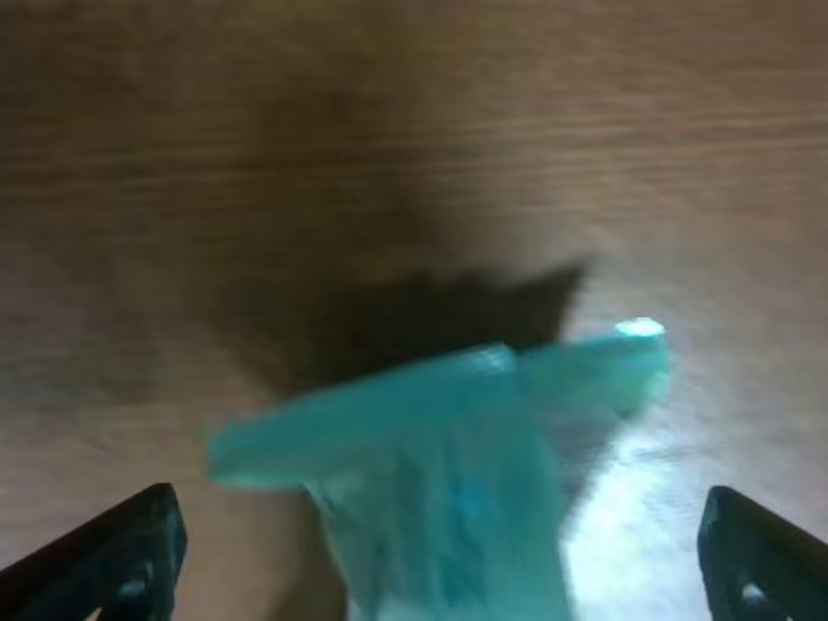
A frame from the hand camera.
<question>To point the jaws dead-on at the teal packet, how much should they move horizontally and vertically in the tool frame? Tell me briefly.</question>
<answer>Move 0.4 centimeters to the left and 1.5 centimeters up.</answer>
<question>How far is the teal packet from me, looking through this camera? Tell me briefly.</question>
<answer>It's 8.8 centimeters away.</answer>
